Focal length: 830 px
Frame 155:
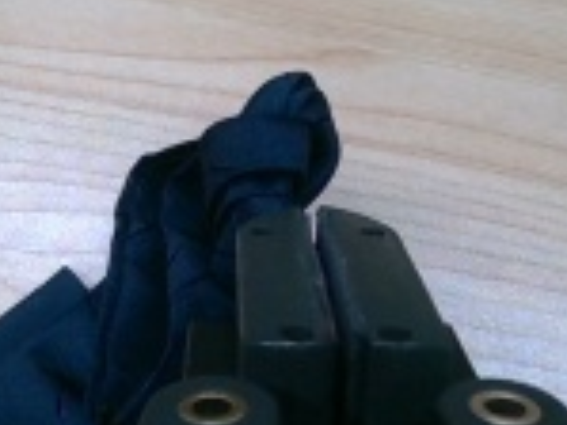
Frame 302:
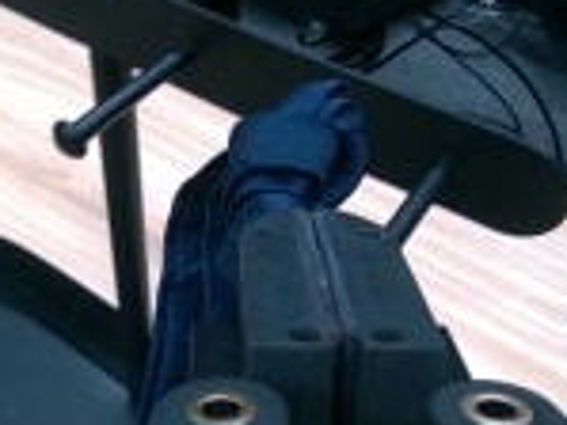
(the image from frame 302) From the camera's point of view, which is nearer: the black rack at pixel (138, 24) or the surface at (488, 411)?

The surface at (488, 411)

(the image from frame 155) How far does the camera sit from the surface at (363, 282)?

3.6 inches

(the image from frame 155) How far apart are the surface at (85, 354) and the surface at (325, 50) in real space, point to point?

3.4 inches

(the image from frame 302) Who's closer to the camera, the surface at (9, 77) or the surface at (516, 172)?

The surface at (516, 172)

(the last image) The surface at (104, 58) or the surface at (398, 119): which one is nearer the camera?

The surface at (398, 119)

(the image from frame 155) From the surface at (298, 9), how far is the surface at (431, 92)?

1.4 inches

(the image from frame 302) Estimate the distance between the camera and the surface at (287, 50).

7.1 inches

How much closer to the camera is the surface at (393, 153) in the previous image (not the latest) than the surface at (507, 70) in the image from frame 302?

63.0 inches

